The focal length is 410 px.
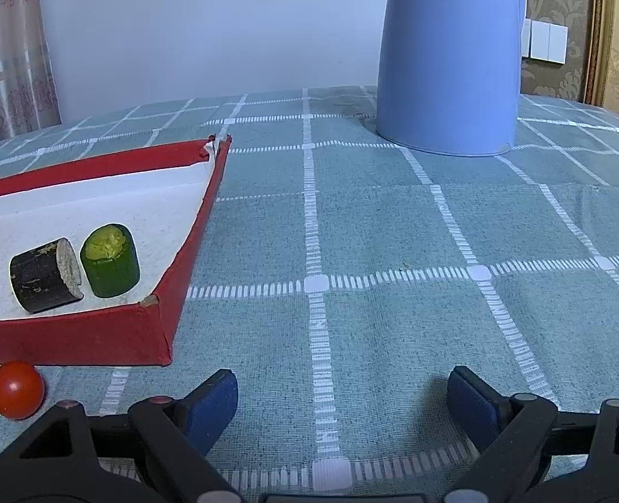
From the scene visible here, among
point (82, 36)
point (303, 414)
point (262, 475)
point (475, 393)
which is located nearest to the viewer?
point (475, 393)

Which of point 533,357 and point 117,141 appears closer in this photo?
point 533,357

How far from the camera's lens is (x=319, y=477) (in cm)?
12.5

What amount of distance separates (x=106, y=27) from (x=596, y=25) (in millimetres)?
1280

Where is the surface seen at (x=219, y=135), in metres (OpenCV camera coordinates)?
(-0.096, -0.123, 0.429)

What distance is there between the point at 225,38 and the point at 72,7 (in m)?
0.558

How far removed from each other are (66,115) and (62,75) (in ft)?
0.468

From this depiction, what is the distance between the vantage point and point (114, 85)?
3.686ft

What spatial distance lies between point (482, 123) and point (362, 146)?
11.4cm

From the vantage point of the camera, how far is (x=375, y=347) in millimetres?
174

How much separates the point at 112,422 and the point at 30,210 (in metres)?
0.315

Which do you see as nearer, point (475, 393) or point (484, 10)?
point (475, 393)

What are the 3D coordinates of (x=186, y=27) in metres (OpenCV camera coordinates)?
(-0.340, -0.606, 0.993)

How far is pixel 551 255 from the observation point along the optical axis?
8.75 inches

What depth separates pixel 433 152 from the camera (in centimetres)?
36.7

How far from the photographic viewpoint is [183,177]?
313 millimetres

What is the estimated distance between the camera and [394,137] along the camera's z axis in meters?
0.390

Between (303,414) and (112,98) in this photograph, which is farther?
(112,98)

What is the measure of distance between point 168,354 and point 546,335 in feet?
0.559

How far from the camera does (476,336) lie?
174 millimetres

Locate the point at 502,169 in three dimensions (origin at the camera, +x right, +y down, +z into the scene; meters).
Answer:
(0.163, -0.073, 0.330)

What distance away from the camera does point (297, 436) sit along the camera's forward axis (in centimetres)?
14.1

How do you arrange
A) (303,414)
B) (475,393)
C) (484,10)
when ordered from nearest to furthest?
(475,393)
(303,414)
(484,10)
